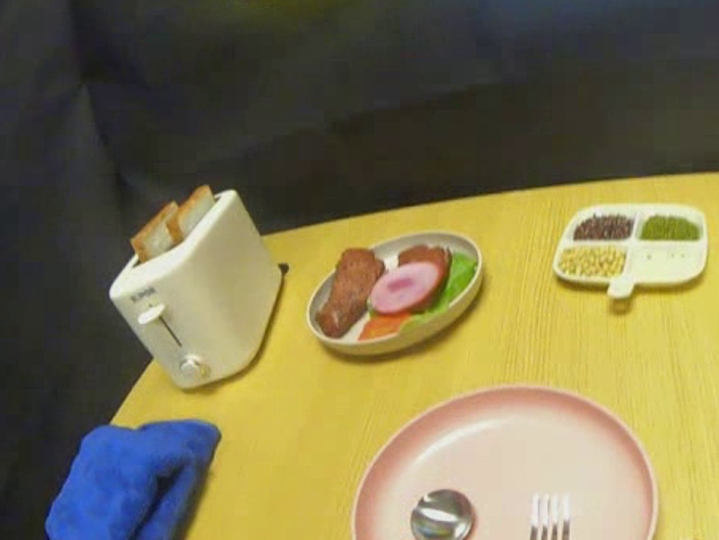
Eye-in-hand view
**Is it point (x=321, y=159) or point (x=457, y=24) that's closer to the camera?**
Point (x=457, y=24)

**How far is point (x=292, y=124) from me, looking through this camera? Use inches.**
28.8 inches

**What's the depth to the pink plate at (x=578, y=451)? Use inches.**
11.1 inches

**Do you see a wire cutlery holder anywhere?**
No

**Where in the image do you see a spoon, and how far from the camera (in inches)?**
(x=438, y=521), 10.8 inches

